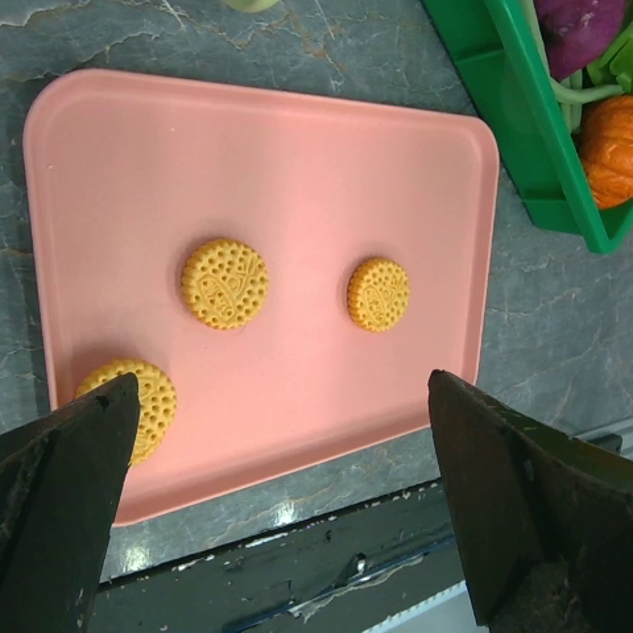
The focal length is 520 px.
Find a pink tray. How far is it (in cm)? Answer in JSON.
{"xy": [147, 168], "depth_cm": 24.6}
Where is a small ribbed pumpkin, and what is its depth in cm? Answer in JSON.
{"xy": [621, 141], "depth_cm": 34.6}
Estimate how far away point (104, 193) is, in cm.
23.8
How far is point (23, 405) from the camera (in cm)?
24.1
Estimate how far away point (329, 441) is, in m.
0.347
